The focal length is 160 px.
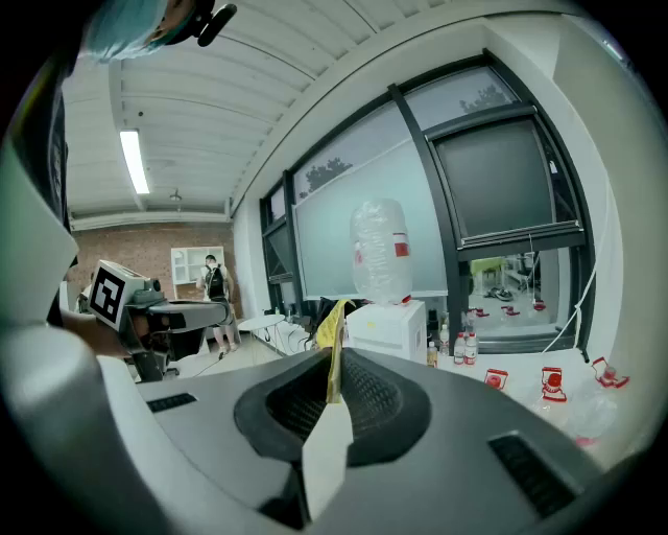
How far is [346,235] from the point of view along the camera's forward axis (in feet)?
5.089

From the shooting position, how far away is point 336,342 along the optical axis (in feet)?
0.357

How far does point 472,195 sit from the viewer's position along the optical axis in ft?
2.570

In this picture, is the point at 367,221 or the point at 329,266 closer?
the point at 367,221

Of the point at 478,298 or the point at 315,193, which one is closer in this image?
the point at 478,298

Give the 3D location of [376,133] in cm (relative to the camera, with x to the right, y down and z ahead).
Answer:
(37.4, -129.8, 121.6)

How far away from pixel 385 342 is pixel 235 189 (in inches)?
146.43

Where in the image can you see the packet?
(333, 333)

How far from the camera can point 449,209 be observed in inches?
34.11

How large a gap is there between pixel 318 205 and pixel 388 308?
1.515m

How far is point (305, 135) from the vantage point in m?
1.555

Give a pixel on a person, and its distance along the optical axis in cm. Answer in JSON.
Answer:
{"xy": [215, 277], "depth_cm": 220.3}

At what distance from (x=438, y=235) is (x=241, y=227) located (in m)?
3.296

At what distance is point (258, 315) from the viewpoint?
2.549m

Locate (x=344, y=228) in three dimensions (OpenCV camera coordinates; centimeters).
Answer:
(7.7, -40.4, 155.5)

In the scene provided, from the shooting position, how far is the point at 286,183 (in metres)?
2.123

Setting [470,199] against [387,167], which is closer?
[470,199]

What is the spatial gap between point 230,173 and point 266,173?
76.4cm

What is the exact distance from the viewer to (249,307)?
9.284ft
